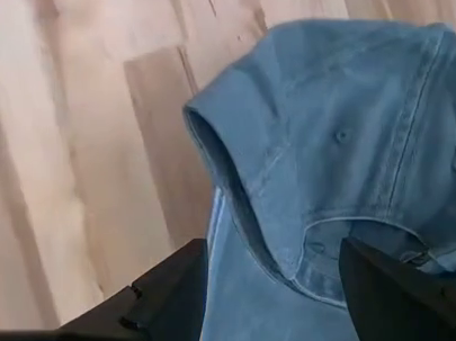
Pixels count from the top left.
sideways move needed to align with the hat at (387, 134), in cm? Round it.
6 centimeters to the right.
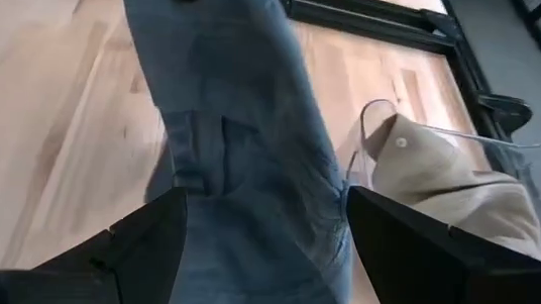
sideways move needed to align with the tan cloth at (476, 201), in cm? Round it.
18 centimeters to the right.
